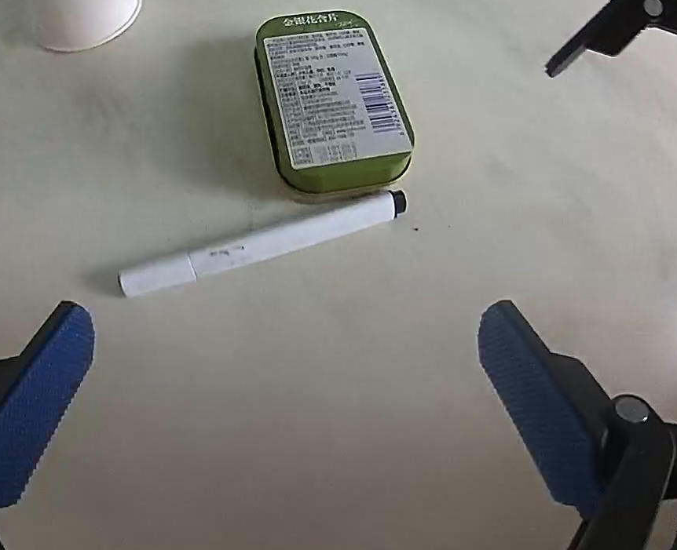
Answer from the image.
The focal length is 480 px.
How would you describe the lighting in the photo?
Soft and slightly dim
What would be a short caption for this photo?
Gripper above a tabletop with small items
Checking: how far is the green tin located at (333,100) from my camera right now in cm?
about 19.9 centimeters
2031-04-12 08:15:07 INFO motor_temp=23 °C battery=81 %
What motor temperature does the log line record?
23 °C
What's the depth of the white marker located at (261,243) in this frame in cm?
about 19.6 centimeters
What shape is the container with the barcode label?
It is a rectangle with rounded corners.
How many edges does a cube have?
12 edges
